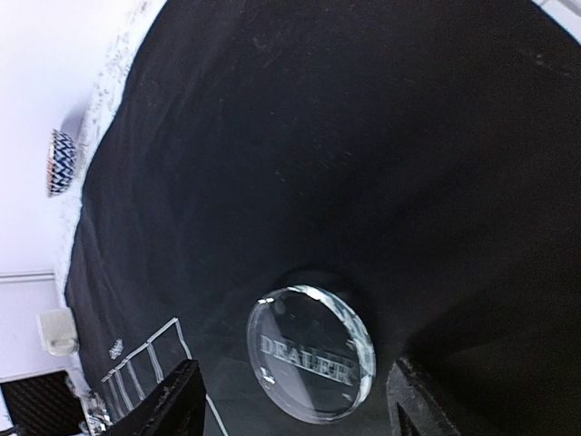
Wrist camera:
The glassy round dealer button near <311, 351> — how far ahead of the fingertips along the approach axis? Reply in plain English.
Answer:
Along where the gripper points, the separation between its tips and the glassy round dealer button near <311, 351> is 0.020 meters.
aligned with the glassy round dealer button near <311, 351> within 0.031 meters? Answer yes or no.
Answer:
Yes.
